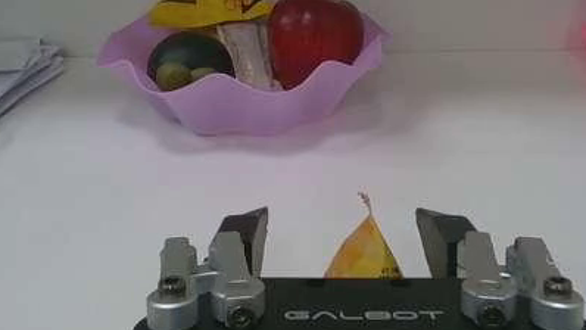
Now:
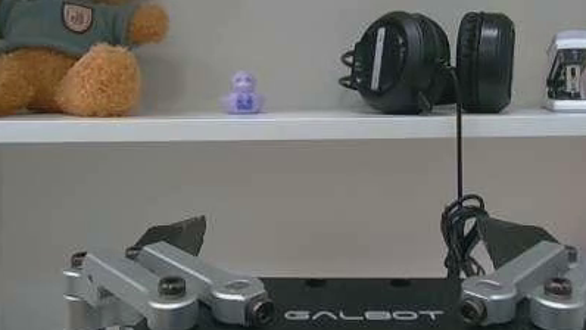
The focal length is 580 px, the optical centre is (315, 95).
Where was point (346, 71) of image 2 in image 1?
out of view
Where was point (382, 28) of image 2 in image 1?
out of view
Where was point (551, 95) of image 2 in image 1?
out of view
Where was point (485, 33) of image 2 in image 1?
out of view
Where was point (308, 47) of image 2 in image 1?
out of view
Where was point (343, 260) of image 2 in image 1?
out of view
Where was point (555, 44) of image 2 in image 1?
out of view
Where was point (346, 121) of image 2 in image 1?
out of view
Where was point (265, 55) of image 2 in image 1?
out of view
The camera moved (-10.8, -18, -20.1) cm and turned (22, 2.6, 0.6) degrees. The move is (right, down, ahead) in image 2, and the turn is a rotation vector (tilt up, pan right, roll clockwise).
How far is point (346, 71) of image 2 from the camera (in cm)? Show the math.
Match in image 1: out of view, so can't triangulate
Estimated depth ≈ 74.2 cm
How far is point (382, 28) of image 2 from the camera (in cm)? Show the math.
Match in image 1: out of view, so can't triangulate
Estimated depth ≈ 55.6 cm
